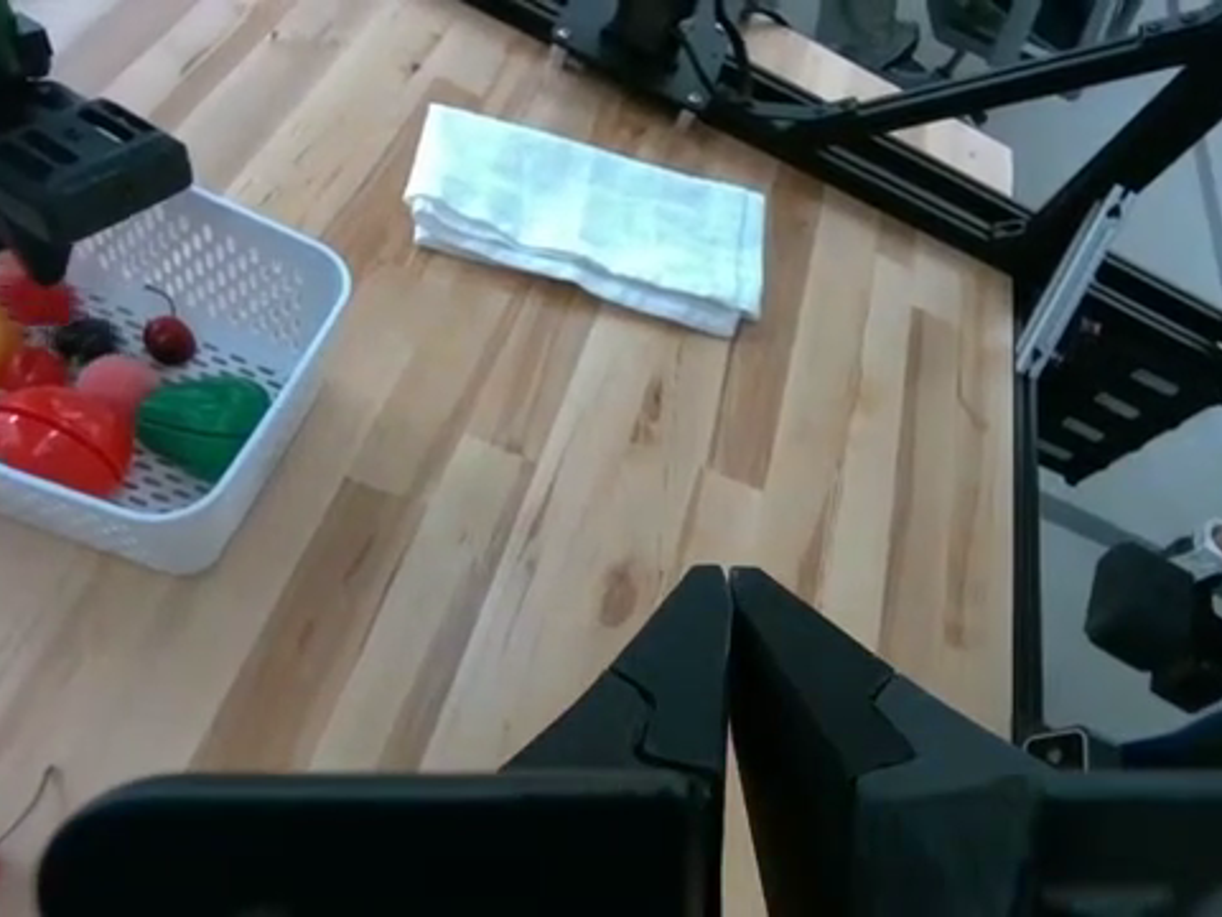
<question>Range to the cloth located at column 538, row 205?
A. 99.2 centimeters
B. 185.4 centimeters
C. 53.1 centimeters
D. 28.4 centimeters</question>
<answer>C. 53.1 centimeters</answer>
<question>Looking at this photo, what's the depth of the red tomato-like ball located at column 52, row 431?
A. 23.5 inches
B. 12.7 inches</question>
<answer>B. 12.7 inches</answer>
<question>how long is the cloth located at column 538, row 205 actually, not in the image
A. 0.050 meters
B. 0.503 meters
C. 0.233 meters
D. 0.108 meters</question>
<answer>C. 0.233 meters</answer>
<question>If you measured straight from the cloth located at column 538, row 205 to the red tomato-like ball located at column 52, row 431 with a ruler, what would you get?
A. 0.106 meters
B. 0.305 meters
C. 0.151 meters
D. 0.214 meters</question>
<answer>B. 0.305 meters</answer>
